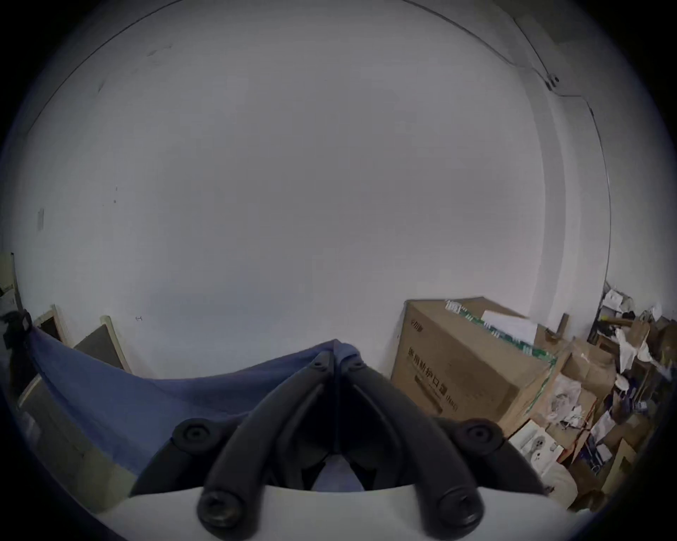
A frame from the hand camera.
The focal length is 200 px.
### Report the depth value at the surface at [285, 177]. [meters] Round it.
0.63 m.

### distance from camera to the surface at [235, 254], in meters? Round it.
0.65 m.

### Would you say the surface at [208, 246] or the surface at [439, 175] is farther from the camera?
The surface at [439, 175].

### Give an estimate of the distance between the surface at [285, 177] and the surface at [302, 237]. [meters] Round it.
0.22 m.

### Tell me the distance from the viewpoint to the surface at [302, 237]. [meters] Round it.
0.69 m.

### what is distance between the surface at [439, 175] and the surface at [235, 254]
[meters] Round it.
0.87 m.

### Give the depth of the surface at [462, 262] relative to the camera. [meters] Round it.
0.83 m.

